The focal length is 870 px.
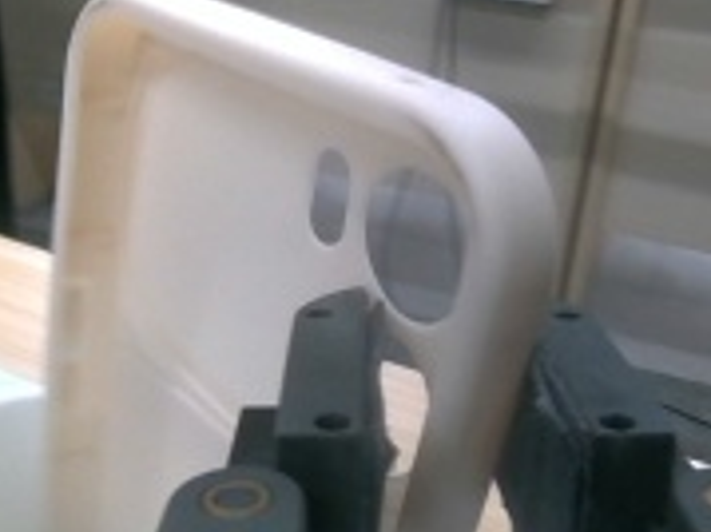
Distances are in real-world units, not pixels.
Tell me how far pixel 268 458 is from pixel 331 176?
0.042 meters

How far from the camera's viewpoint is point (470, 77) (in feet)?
4.383

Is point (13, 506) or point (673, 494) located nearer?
point (673, 494)

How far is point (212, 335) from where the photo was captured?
0.144 metres

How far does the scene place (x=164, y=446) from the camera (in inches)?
6.25

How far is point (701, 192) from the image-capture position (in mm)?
1280

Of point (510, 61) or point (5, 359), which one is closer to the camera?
point (5, 359)

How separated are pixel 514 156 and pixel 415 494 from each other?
0.035 metres

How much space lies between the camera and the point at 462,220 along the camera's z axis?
8.5 centimetres

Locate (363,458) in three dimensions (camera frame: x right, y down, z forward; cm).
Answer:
(0.1, 1.7, 7.6)

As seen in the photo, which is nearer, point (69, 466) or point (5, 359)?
point (69, 466)

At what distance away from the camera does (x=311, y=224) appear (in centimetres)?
11.5

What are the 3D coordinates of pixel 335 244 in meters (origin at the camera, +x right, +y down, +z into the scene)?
(-0.002, -0.003, 0.111)

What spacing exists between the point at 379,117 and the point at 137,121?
0.082 meters

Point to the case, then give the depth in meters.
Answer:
[176,331], 0.155 meters

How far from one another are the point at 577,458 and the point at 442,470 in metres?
0.017

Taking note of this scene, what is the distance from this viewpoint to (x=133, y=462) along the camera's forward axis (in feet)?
0.542

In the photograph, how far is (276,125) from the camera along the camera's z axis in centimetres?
12.1
